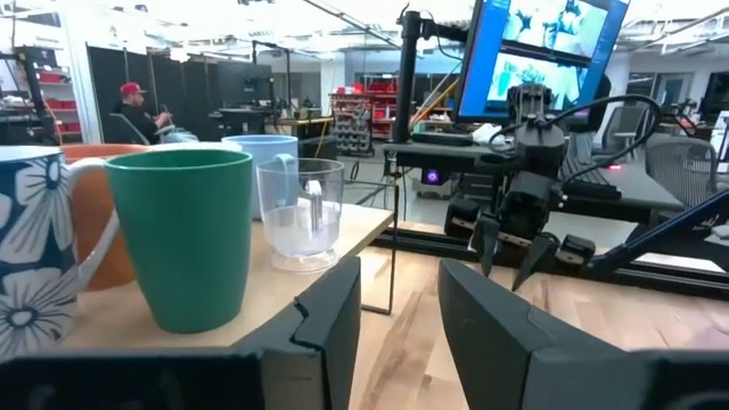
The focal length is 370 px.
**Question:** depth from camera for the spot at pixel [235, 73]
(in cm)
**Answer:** about 421.2 cm

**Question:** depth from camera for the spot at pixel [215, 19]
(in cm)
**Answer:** about 454.2 cm

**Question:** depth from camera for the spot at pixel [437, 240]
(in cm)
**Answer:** about 73.4 cm

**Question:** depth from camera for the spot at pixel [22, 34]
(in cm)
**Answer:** about 420.3 cm

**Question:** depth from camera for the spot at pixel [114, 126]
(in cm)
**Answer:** about 397.1 cm

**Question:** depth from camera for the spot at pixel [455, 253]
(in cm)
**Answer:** about 69.3 cm

